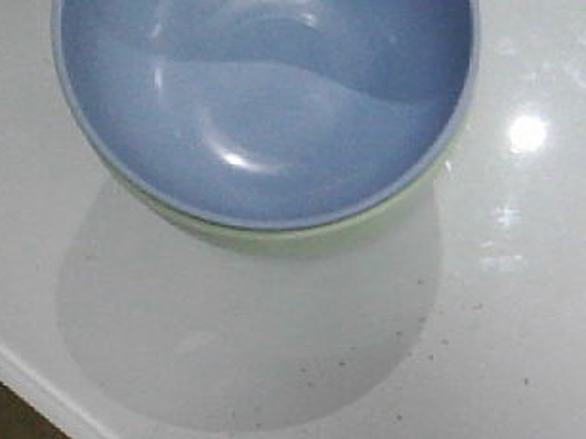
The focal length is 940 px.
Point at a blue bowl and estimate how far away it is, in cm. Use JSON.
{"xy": [264, 16], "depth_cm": 35.3}
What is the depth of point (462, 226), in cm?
35.8
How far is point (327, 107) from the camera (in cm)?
35.7
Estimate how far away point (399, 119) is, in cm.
34.1
